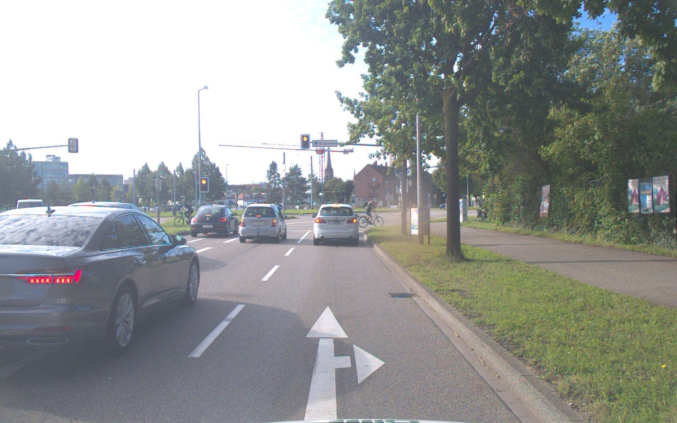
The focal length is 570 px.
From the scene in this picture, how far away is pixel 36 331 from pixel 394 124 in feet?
66.7

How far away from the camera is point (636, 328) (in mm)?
6558

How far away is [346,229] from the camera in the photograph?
71.9 feet

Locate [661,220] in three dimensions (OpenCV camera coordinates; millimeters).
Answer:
(7848, 303, 14081)

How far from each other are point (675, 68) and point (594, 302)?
15.2 m

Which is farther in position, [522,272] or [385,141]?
[385,141]

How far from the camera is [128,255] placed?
20.4 ft

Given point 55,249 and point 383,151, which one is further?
point 383,151

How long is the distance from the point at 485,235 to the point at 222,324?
1727cm

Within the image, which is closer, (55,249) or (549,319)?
(55,249)

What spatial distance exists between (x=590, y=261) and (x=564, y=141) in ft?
20.2

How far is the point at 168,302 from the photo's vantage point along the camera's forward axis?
7456 millimetres

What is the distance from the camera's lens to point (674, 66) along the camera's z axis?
19.9m

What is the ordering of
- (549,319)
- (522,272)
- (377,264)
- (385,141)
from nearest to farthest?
(549,319), (522,272), (377,264), (385,141)

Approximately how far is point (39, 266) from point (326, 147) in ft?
115

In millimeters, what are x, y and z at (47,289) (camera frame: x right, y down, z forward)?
(-2364, 617, 4546)

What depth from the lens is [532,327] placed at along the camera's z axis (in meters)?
6.53

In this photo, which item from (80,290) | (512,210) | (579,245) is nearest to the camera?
(80,290)

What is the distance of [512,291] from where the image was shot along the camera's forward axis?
31.7 feet

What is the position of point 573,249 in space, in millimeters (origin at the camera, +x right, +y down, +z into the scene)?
(6273, 1084, 15563)

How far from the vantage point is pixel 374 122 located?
20774mm

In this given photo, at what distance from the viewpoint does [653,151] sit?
15083mm

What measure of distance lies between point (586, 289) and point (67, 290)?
7798 millimetres
